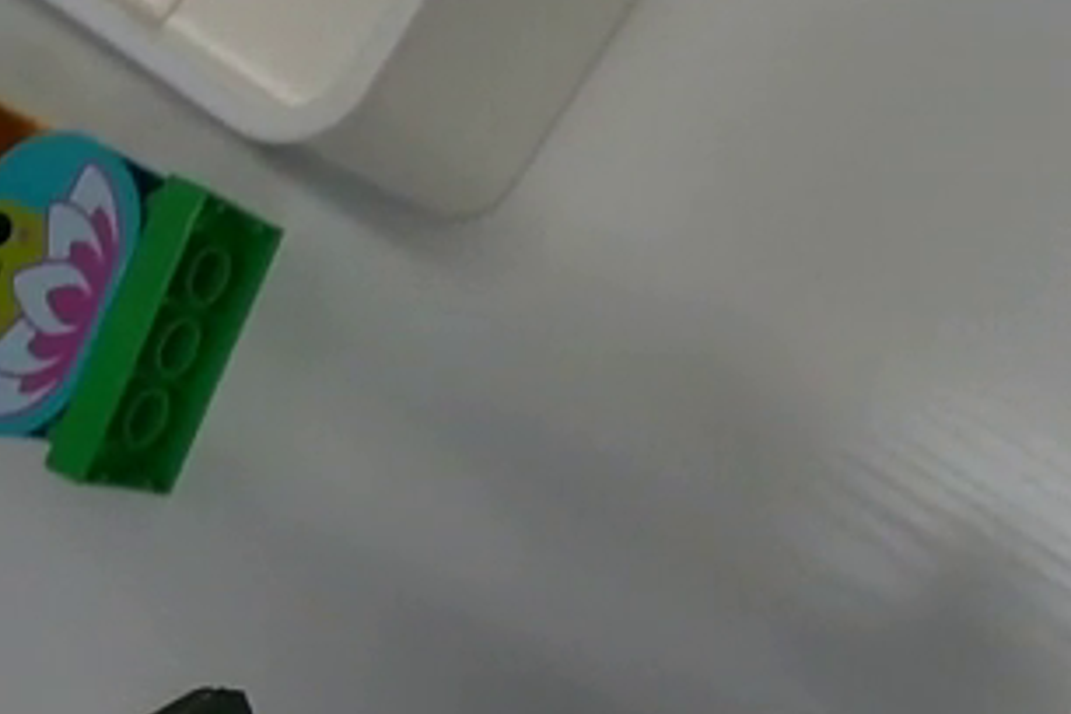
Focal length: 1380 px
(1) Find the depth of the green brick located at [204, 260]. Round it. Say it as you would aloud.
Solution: twenty-eight centimetres
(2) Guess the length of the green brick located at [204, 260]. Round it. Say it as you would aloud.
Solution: six centimetres
